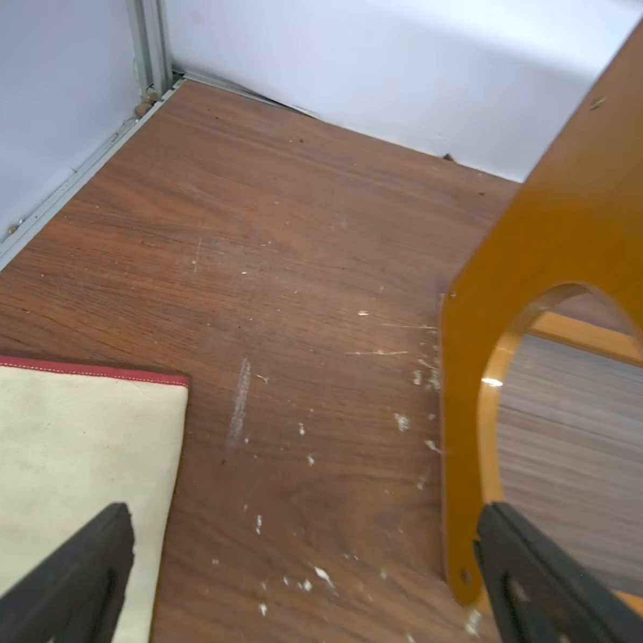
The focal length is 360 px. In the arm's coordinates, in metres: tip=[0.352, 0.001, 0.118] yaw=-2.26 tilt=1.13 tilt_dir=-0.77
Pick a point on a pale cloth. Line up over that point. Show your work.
Pale cloth: at (9, 449)
Going straight down, the gripper lands at: (263, 564)
Offset right in the image ≈ -0.128 m
Offset up in the image ≈ 0.041 m
Image right, in the arm's axes = (cos(yaw), sin(yaw)) = (cos(-2.26), sin(-2.26)) = (-0.636, -0.772)
Image up, in the arm's axes = (-sin(yaw), cos(yaw)) = (0.772, -0.636)
Move = offset right × image right + offset up × image up = -0.128 × (-0.636, -0.772) + 0.041 × (0.772, -0.636) = (0.113, 0.073) m
Goal = tip + move = (0.352, 0.001) + (0.113, 0.073) = (0.465, 0.074) m
Distance to move = √(0.113² + 0.073²) = 0.135 m
Lined up before moving (within 0.02 m)? 0.135 ≥ 0.02, so no
